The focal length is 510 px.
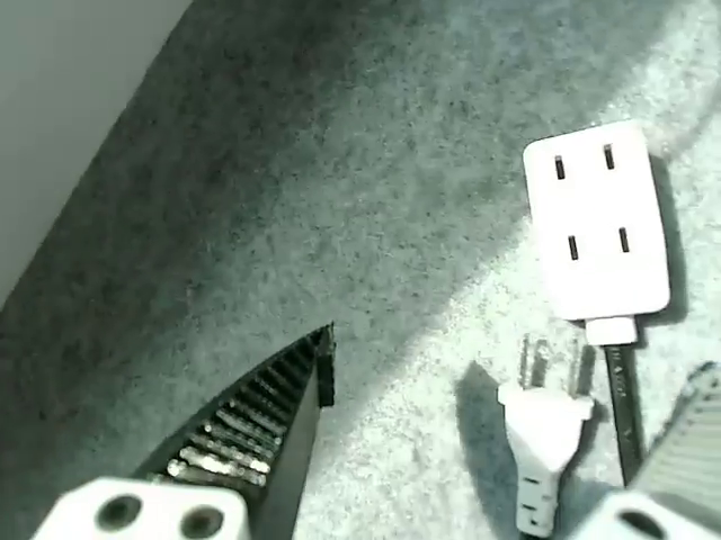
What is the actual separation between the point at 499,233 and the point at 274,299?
0.08 m

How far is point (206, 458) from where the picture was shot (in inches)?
3.40

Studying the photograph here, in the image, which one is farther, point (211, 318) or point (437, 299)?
point (211, 318)

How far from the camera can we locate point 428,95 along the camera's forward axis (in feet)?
0.51

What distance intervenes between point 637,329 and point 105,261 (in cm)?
18.9

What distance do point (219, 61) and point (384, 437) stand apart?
5.74 inches

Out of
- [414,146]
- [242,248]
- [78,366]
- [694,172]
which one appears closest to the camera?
[694,172]

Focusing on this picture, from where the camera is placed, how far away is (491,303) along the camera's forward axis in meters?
0.14

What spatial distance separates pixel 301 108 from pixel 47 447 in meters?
0.17

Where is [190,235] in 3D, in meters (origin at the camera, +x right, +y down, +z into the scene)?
(-0.063, -0.013, 0.188)

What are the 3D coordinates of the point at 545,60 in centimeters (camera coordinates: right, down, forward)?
(5.1, -5.8, 14.1)

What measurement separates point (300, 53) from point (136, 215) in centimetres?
8.9

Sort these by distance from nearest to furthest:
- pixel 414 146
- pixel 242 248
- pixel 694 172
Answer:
pixel 694 172 → pixel 414 146 → pixel 242 248

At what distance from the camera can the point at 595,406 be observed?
0.417 ft

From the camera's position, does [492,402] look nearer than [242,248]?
Yes

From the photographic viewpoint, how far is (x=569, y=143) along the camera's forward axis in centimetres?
12.2

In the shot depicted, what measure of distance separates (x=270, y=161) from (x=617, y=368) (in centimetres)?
12.3

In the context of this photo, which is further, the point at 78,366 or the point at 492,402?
the point at 78,366

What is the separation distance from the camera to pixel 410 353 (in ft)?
0.49

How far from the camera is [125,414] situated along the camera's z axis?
19.3 centimetres

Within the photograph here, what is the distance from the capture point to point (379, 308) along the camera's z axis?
0.506 ft

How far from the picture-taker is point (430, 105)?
0.505 ft

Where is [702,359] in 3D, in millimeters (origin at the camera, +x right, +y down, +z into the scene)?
(80, 21, 119)
